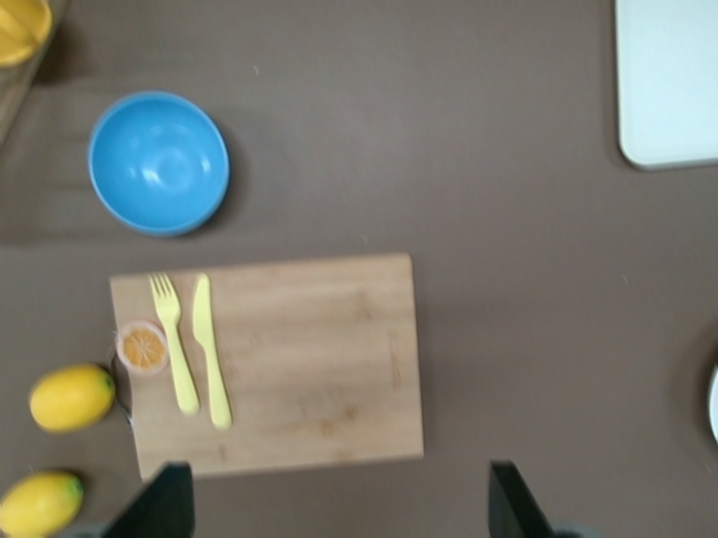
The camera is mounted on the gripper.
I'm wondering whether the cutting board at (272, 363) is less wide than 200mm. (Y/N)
N
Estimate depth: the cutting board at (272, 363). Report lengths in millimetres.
563mm
